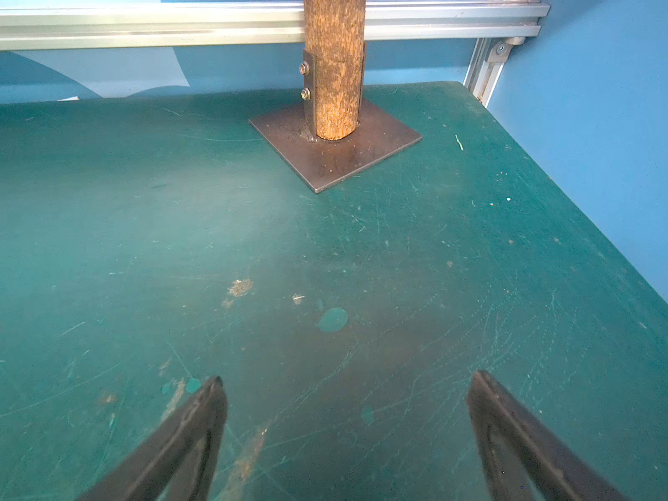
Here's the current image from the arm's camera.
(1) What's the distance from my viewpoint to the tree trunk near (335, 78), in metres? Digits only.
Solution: 0.262
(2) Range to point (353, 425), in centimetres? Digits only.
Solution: 15.8
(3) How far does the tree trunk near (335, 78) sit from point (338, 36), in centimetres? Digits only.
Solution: 3.2
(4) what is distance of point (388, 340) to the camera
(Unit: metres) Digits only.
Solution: 0.186
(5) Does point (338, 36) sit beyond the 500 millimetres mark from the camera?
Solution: no
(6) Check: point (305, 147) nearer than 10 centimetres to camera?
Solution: no
